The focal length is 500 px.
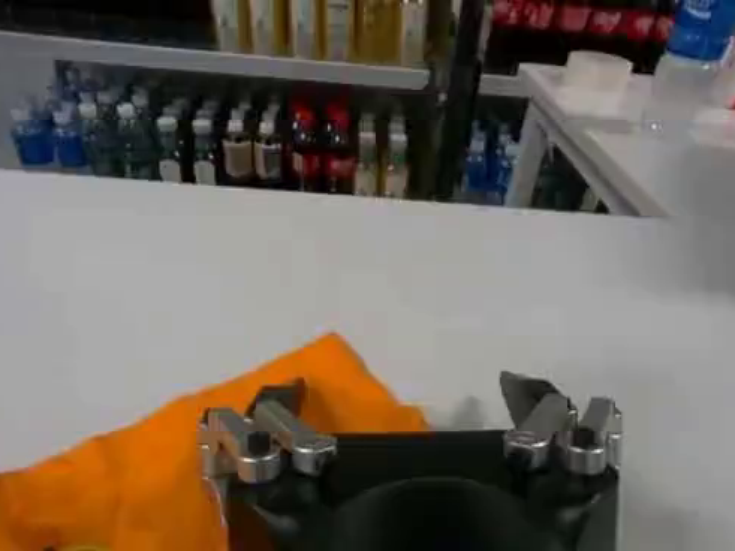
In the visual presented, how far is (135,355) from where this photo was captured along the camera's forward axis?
243 mm

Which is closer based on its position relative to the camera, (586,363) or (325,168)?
(586,363)

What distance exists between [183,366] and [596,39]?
1.107 meters

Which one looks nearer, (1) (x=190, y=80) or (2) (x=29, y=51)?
(2) (x=29, y=51)

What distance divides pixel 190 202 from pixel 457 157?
758 millimetres

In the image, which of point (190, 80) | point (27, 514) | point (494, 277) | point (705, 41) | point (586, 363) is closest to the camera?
point (27, 514)

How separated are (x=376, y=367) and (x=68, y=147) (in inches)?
43.75

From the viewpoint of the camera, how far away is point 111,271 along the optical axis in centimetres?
29.6

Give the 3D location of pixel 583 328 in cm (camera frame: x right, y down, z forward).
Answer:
(12.5, 3.1, 28.1)

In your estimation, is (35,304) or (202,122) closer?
(35,304)

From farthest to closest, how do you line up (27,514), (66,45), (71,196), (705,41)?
(66,45), (705,41), (71,196), (27,514)

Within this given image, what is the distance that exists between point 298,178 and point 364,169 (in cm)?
15.5

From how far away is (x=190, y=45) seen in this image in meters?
0.996

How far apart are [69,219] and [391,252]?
21.5 centimetres

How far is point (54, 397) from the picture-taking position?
8.62 inches

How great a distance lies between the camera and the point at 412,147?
1.146 m

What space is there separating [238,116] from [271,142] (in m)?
0.110

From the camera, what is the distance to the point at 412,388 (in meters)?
0.236

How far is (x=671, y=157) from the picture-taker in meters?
0.542

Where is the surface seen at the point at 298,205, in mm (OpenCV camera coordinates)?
(-51, -52, 378)

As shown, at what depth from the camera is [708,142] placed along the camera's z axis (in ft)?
1.975

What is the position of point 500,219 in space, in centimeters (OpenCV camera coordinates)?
(10.5, -4.4, 38.4)

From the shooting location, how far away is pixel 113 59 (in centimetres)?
98.8
